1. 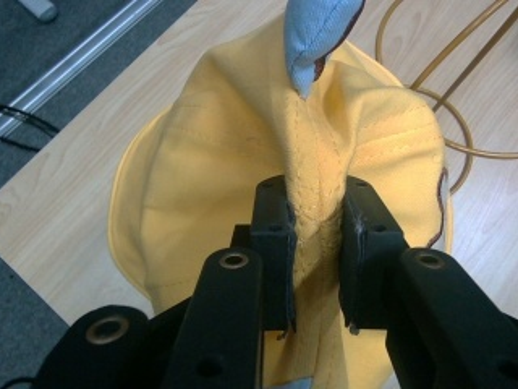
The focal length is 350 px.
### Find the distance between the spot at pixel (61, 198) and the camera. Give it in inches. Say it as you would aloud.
seventeen inches

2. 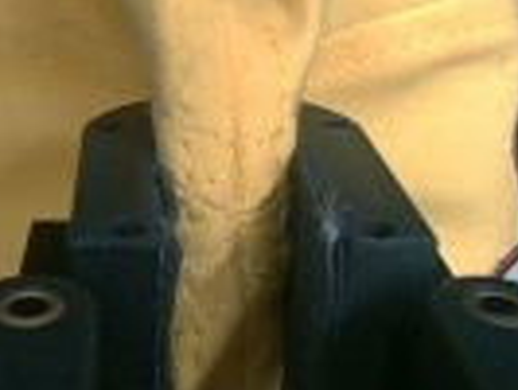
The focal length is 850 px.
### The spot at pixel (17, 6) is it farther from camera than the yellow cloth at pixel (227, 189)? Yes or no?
yes

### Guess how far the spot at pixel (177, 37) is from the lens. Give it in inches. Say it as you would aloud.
four inches

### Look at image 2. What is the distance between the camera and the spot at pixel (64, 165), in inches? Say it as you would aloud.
five inches

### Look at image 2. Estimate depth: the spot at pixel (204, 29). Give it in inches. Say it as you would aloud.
four inches

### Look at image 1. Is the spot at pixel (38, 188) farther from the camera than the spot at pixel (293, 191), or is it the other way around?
the spot at pixel (38, 188)

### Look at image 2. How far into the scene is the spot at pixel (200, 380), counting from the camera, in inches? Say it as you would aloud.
four inches

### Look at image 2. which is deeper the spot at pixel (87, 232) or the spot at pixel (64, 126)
the spot at pixel (64, 126)

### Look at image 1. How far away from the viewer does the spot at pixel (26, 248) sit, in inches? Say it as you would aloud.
sixteen inches

